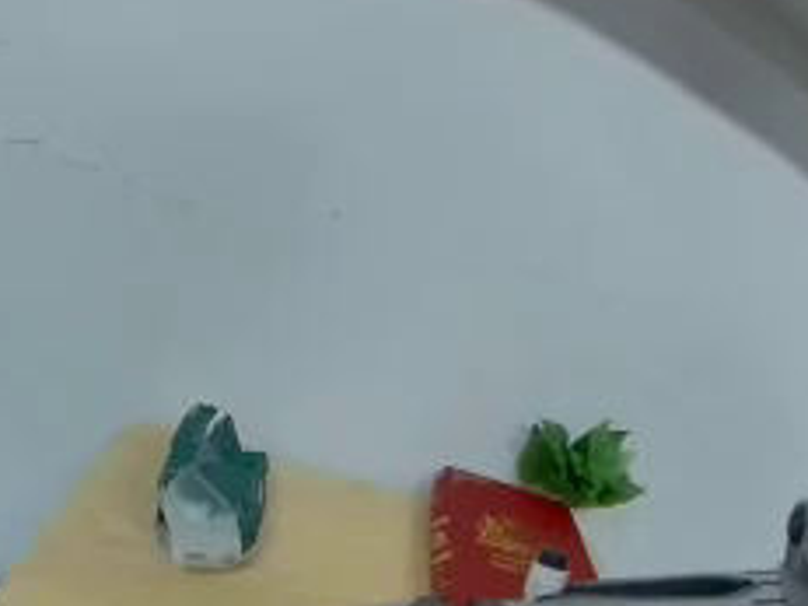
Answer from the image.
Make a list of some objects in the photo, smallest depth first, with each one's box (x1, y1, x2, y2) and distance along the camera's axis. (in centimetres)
1. white bottle: [521, 550, 570, 602], 21.8 cm
2. green tissue pack: [157, 403, 269, 571], 39.1 cm
3. green plant: [518, 420, 644, 508], 67.1 cm

